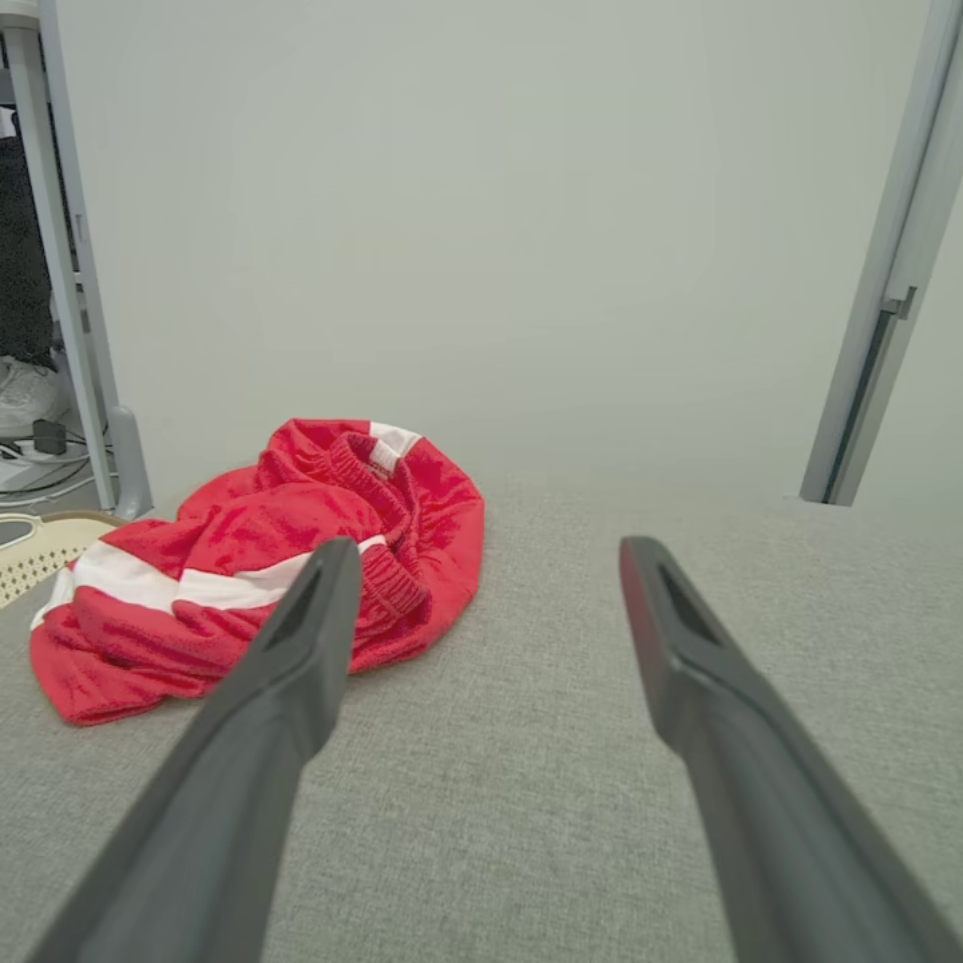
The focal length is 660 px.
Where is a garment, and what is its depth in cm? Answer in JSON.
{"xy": [250, 574], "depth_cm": 31.4}
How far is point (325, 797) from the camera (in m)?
0.235
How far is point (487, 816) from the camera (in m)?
0.231
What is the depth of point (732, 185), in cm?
70.5
